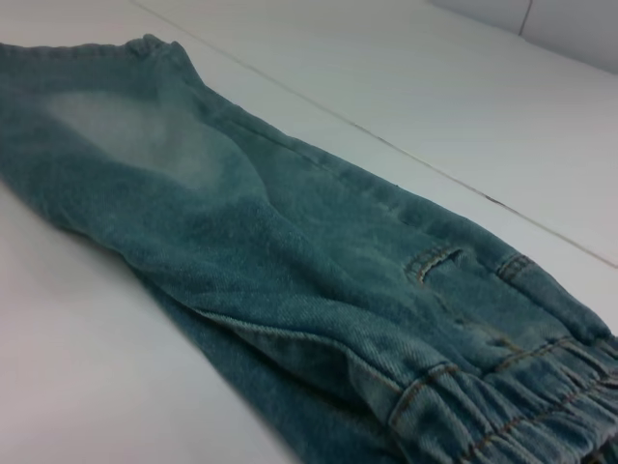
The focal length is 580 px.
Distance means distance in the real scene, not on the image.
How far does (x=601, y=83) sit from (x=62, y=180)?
0.770 m

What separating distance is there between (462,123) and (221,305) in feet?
1.298

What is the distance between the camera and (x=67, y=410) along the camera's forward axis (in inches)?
8.45

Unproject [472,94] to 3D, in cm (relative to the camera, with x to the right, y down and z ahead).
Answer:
(17.9, -15.9, 67.1)

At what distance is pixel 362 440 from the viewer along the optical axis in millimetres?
217

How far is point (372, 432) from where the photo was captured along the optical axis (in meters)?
0.219

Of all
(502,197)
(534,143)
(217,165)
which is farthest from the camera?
(534,143)

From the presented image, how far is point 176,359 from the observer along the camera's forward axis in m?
0.246

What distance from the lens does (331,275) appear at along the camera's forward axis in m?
0.265

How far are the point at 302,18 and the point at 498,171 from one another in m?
0.464

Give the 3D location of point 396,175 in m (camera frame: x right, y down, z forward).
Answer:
(0.062, -0.044, 0.444)

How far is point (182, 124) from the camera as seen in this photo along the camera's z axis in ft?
1.342

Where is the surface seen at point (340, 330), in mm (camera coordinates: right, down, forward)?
(10, 37, 227)

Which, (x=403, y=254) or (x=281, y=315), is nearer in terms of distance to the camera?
(x=281, y=315)

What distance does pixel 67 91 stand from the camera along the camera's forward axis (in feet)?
1.409

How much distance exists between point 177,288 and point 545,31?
898 mm

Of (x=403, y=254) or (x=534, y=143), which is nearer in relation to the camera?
(x=403, y=254)

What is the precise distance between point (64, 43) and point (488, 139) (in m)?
0.407

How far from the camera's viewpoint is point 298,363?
23.4 cm

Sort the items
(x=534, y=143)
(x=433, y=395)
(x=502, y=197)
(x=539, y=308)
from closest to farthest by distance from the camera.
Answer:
(x=433, y=395), (x=539, y=308), (x=502, y=197), (x=534, y=143)

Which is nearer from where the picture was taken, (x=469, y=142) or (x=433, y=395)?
(x=433, y=395)

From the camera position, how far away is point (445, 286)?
0.293 m

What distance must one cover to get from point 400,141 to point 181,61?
0.195 m
